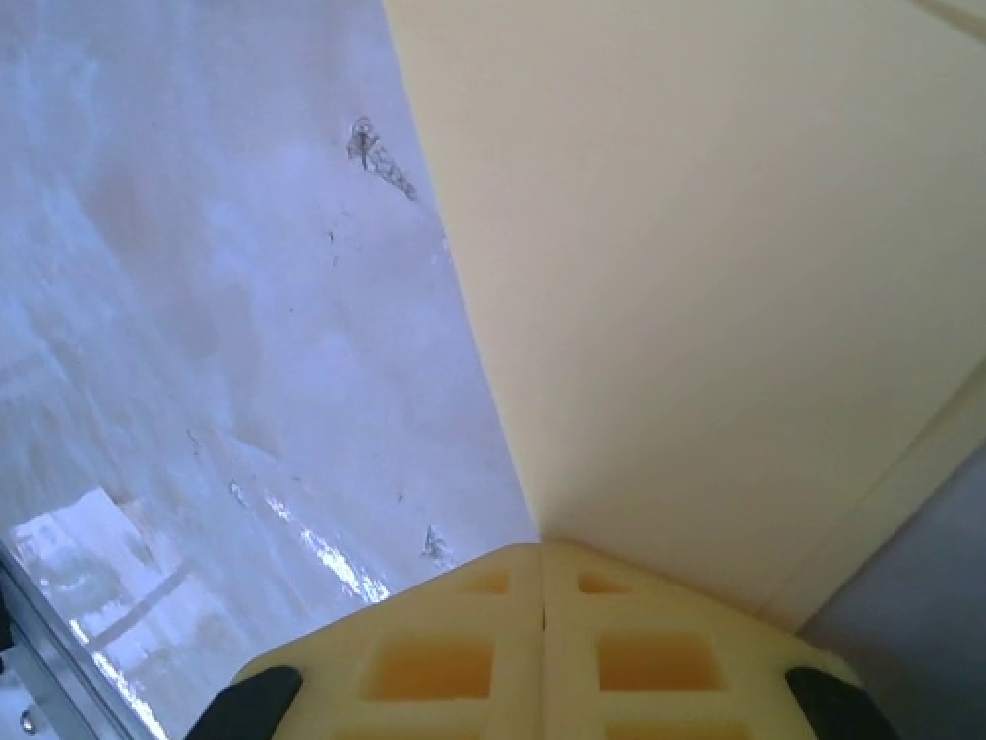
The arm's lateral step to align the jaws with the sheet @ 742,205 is 1.6 cm right.
